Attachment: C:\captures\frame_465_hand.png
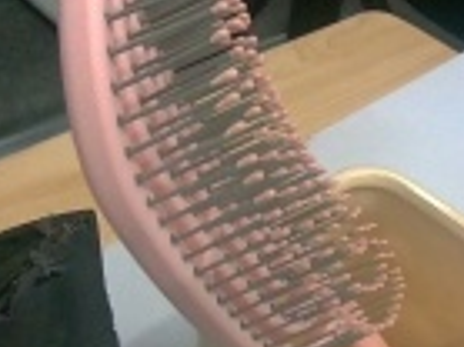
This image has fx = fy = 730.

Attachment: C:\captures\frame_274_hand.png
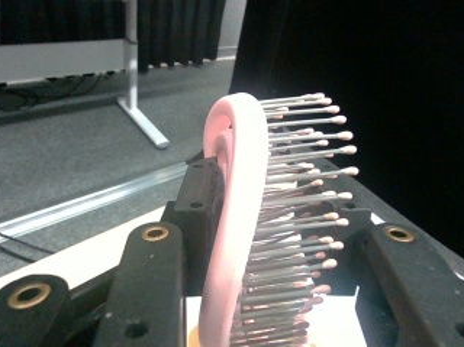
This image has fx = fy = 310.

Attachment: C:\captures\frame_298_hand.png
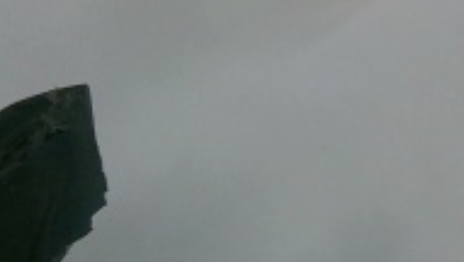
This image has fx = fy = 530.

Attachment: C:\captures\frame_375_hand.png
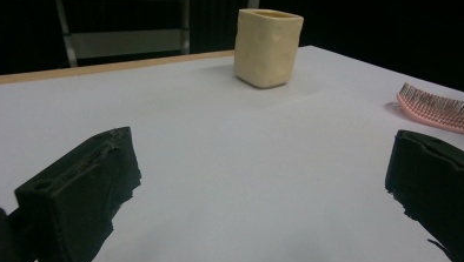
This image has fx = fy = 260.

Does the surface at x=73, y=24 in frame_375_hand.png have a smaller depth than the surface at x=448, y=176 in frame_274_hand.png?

No

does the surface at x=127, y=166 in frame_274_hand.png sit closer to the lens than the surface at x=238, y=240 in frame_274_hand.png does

No

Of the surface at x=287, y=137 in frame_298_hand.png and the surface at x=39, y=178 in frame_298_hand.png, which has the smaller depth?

The surface at x=39, y=178 in frame_298_hand.png

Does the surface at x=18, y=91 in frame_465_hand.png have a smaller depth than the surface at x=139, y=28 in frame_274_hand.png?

Yes

